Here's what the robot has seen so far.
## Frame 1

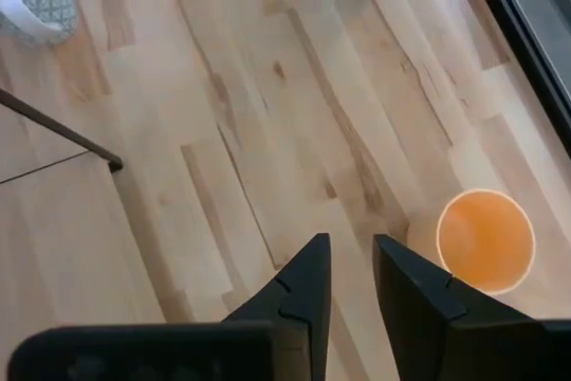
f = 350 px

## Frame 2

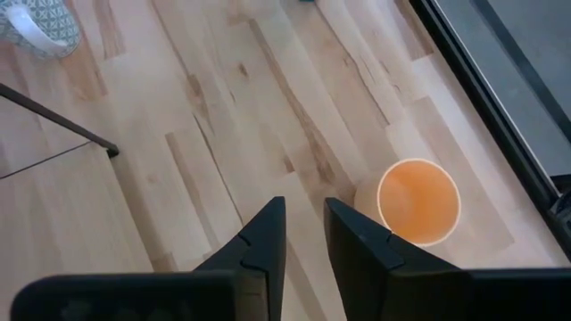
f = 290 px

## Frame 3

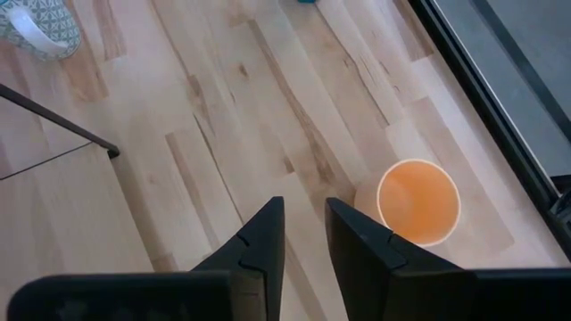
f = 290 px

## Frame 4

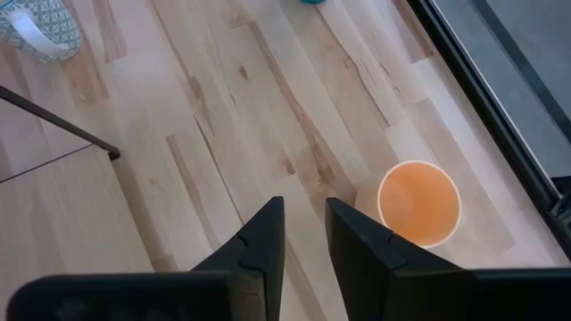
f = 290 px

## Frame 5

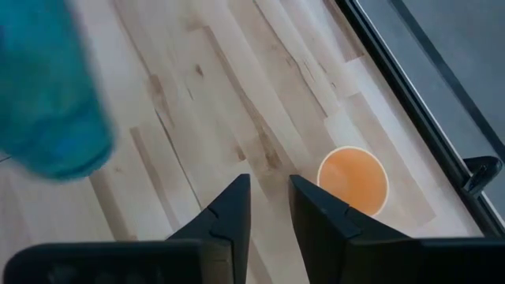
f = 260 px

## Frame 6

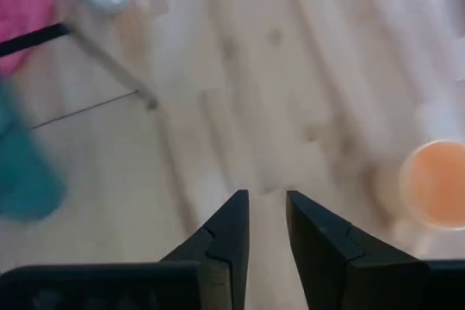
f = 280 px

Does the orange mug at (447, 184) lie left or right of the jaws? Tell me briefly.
With the gripper as reference, the orange mug at (447, 184) sits to the right.

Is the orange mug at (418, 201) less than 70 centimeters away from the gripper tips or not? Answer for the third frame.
yep

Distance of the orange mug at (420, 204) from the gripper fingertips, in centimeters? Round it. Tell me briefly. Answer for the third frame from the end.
Distance from the claw tips to the orange mug at (420, 204) is estimated at 28 centimeters.

